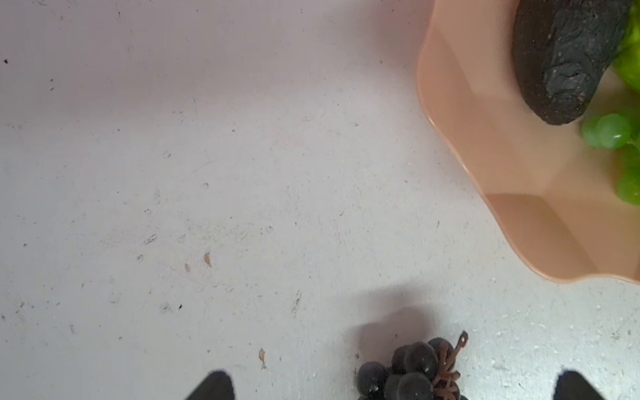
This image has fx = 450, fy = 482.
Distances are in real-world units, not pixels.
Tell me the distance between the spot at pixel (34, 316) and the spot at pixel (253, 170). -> 147 mm
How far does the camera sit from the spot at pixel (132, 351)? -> 295 mm
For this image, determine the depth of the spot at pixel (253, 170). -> 284 mm
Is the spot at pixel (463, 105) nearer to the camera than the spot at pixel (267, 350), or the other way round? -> the spot at pixel (463, 105)
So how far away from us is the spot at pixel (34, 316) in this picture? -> 299 mm
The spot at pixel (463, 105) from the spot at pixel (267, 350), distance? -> 177 mm
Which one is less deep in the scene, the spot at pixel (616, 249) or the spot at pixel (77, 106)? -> the spot at pixel (616, 249)
